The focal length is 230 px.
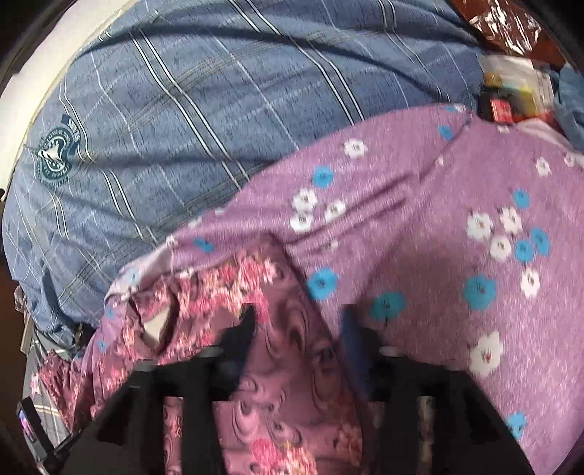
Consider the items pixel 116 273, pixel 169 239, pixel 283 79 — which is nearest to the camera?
pixel 283 79

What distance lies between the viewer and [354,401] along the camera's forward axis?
0.336ft

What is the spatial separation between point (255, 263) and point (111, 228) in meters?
0.248

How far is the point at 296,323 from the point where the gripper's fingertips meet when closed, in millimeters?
9

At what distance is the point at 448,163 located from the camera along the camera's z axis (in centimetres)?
16.4

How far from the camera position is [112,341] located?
0.788 feet

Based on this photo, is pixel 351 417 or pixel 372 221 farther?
pixel 372 221

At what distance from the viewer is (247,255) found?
0.616 ft

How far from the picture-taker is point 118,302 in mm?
263

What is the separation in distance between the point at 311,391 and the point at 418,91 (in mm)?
331

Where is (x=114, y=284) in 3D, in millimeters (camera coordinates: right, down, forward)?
(-289, 55, 267)

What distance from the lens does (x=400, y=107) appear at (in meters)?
0.212

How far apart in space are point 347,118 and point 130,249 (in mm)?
335

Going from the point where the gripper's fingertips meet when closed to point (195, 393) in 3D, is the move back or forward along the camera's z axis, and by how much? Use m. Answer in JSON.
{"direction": "back", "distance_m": 0.076}

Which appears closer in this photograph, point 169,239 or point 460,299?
point 460,299

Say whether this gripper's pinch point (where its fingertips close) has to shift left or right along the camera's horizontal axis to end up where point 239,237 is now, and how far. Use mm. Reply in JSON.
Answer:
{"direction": "left", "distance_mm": 53}

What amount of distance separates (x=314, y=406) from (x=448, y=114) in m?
0.308

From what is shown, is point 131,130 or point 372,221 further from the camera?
point 131,130

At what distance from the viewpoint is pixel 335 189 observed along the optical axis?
0.183 meters

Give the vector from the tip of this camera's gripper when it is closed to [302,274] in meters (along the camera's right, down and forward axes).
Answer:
(0.004, -0.017, 0.043)

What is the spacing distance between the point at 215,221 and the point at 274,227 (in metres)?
0.070

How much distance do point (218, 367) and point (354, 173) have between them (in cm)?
17.4

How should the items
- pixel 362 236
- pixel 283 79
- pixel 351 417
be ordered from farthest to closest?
pixel 283 79 > pixel 362 236 > pixel 351 417

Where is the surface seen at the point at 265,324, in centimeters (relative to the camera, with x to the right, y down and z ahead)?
(-2.0, 4.9, 14.2)

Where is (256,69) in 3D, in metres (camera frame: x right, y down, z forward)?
(-0.043, -0.195, 0.183)

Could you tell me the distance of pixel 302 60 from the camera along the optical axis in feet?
0.591

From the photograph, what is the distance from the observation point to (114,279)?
0.277 m
